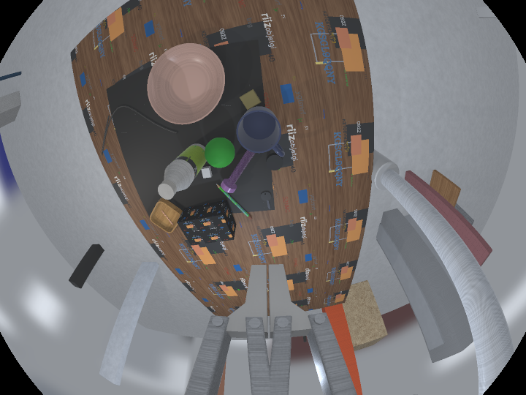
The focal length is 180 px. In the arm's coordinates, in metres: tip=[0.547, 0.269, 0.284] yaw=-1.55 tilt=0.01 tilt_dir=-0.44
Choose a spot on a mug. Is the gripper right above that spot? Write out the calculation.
Mug: at (259, 131)
Spot straight below the gripper: (262, 130)
Offset right in the image ≈ -0.007 m
Offset up in the image ≈ -0.002 m
Image right, in the arm's axes = (cos(yaw), sin(yaw)) = (cos(-1.55), sin(-1.55)) = (0.021, -1.000)
Image up, in the arm's axes = (-sin(yaw), cos(yaw)) = (1.000, 0.021)
Move = offset right · image right + offset up · image up = -0.007 · (0.021, -1.000) + (-0.002) · (1.000, 0.021) = (-0.002, 0.007) m
New position = tip + move = (0.547, 0.269) + (-0.002, 0.007) = (0.545, 0.276) m
Distance to move = √((-0.002)² + 0.007²) = 0.007 m
Lined up (within 0.02 m)? 0.007 < 0.02, so yes
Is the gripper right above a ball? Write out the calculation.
Ball: at (219, 152)
Spot straight below the gripper: (262, 130)
Offset right in the image ≈ -0.088 m
Offset up in the image ≈ -0.027 m
Image right, in the arm's axes = (cos(yaw), sin(yaw)) = (cos(-1.55), sin(-1.55)) = (0.021, -1.000)
Image up, in the arm's axes = (-sin(yaw), cos(yaw)) = (1.000, 0.021)
Move = offset right · image right + offset up · image up = -0.088 · (0.021, -1.000) + (-0.027) · (1.000, 0.021) = (-0.029, 0.087) m
New position = tip + move = (0.547, 0.269) + (-0.029, 0.087) = (0.518, 0.356) m
Distance to move = √((-0.029)² + 0.087²) = 0.092 m
Lined up (within 0.02 m)? 0.092 ≥ 0.02, so no
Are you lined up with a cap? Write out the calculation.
Cap: at (274, 162)
Spot straight below the gripper: (262, 130)
Offset right in the image ≈ 0.024 m
Offset up in the image ≈ -0.072 m
Image right, in the arm's axes = (cos(yaw), sin(yaw)) = (cos(-1.55), sin(-1.55)) = (0.021, -1.000)
Image up, in the arm's axes = (-sin(yaw), cos(yaw)) = (1.000, 0.021)
Move = offset right · image right + offset up · image up = 0.024 · (0.021, -1.000) + (-0.072) · (1.000, 0.021) = (-0.071, -0.026) m
New position = tip + move = (0.547, 0.269) + (-0.071, -0.026) = (0.476, 0.243) m
Distance to move = √((-0.071)² + (-0.026)²) = 0.076 m
Lined up (within 0.02 m)? 0.076 ≥ 0.02, so no
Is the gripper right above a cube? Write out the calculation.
Cube: at (250, 99)
Spot straight below the gripper: (262, 130)
Offset right in the image ≈ -0.023 m
Offset up in the image ≈ 0.070 m
Image right, in the arm's axes = (cos(yaw), sin(yaw)) = (cos(-1.55), sin(-1.55)) = (0.021, -1.000)
Image up, in the arm's axes = (-sin(yaw), cos(yaw)) = (1.000, 0.021)
Move = offset right · image right + offset up · image up = -0.023 · (0.021, -1.000) + 0.070 · (1.000, 0.021) = (0.070, 0.024) m
New position = tip + move = (0.547, 0.269) + (0.070, 0.024) = (0.617, 0.293) m
Distance to move = √(0.070² + 0.024²) = 0.074 m
Lined up (within 0.02 m)? 0.074 ≥ 0.02, so no
